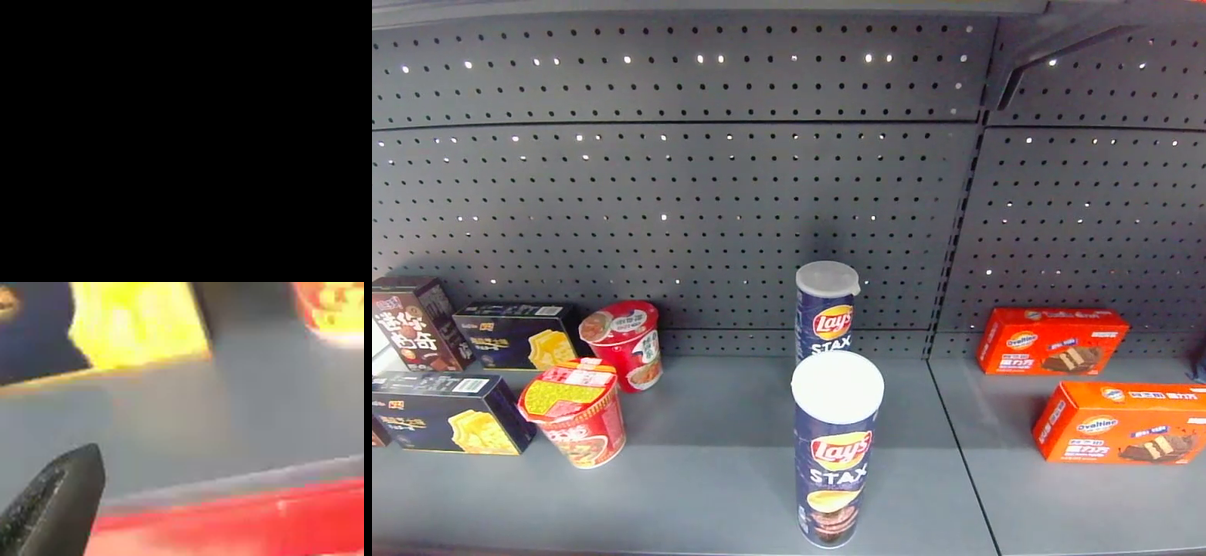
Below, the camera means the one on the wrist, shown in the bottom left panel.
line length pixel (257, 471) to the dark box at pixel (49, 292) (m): 0.154
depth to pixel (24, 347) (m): 0.371
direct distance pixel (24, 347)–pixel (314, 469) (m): 0.190
